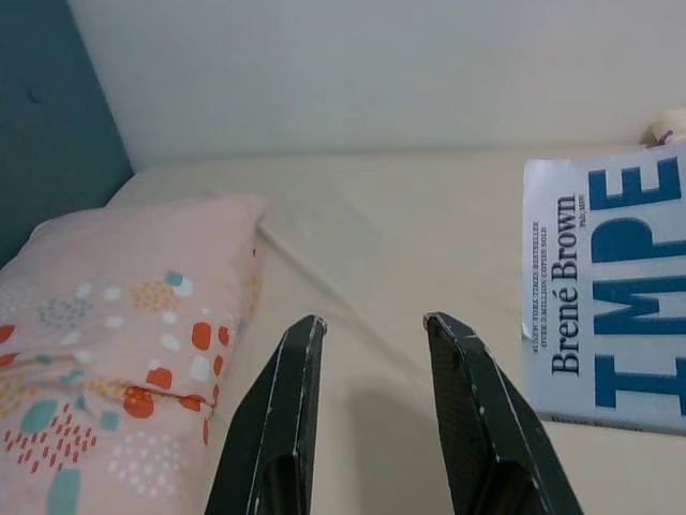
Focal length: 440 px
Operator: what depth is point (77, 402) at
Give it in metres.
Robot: Point (77, 402) sits about 0.411 metres away.
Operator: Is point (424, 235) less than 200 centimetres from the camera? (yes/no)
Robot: Yes
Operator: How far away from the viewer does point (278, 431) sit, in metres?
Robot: Depth: 0.071 metres.
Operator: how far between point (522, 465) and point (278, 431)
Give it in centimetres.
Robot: That's roughly 3.8 centimetres.
